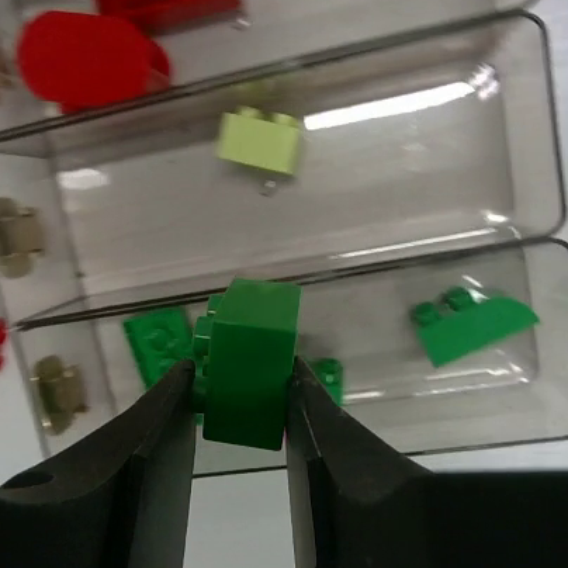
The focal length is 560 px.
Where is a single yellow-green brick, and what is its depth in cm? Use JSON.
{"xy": [259, 139], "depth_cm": 23.4}
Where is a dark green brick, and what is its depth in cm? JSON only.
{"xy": [253, 325], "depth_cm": 13.0}
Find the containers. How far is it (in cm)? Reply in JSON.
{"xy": [428, 168], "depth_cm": 25.6}
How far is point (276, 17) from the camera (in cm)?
25.5
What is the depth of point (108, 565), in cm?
6.1
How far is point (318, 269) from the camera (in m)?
0.27
